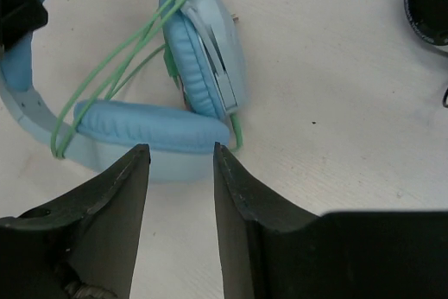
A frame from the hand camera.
[INFO] the ear cup near <170, 130> estimated length: 4.1 inches
[INFO] camera depth of the ear cup near <170, 130>: 8.7 inches
